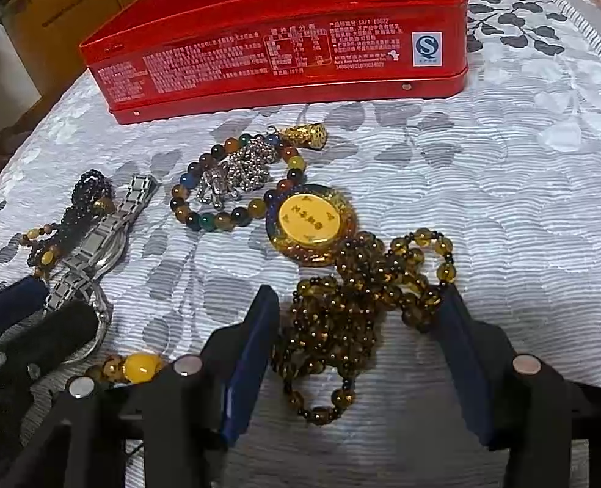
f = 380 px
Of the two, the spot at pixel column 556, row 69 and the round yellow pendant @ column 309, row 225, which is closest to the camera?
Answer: the round yellow pendant @ column 309, row 225
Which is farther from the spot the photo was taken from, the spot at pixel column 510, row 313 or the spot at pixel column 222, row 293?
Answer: It would be the spot at pixel column 222, row 293.
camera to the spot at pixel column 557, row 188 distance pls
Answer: Depth: 12.9 centimeters.
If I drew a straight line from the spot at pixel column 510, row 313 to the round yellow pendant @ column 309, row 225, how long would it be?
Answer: Approximately 8.0 centimeters.
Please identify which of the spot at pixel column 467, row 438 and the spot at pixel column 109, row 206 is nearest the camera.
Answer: Should be the spot at pixel column 467, row 438.
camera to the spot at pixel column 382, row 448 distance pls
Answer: Its depth is about 9.7 centimeters.
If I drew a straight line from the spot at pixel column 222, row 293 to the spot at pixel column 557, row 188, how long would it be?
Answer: Somewhere around 14.4 centimeters.
